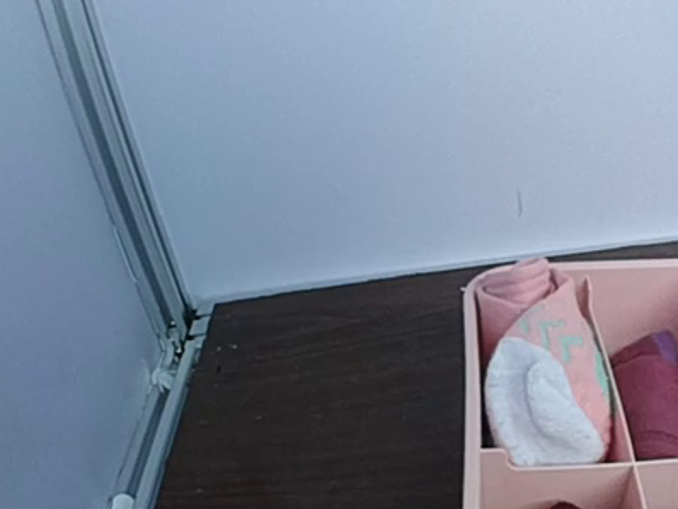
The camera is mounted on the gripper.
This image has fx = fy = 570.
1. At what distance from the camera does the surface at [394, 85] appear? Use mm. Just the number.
425
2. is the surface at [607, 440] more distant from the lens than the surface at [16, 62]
No
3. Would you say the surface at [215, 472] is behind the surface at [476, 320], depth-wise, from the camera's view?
Yes
